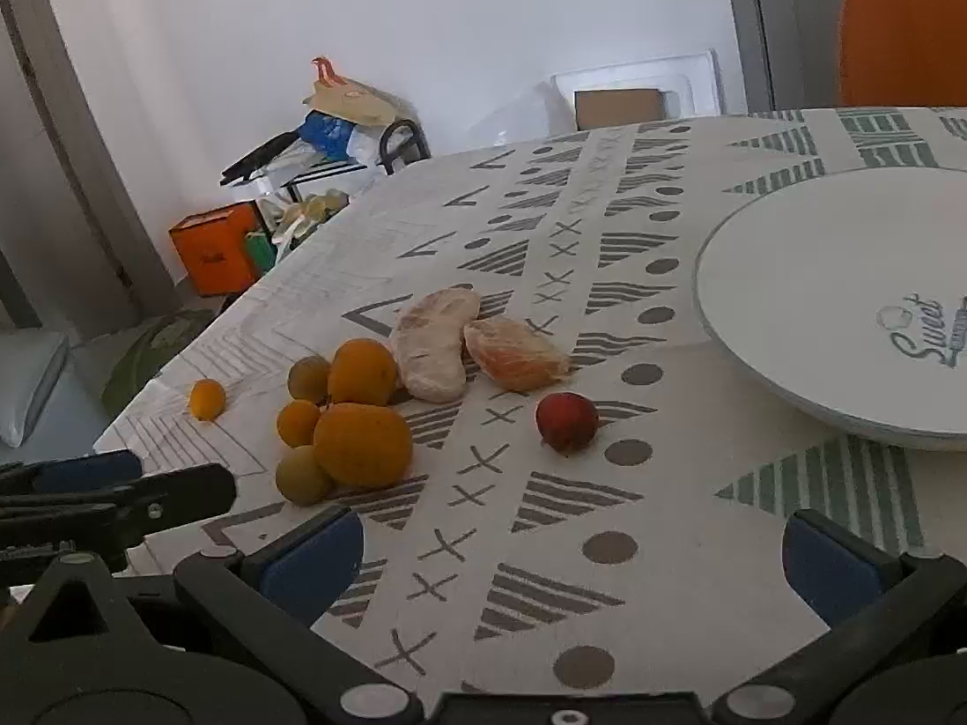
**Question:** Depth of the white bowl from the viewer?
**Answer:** 0.308 meters.

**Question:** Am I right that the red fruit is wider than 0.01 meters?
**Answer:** Yes.

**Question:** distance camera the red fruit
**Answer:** 0.262 meters.

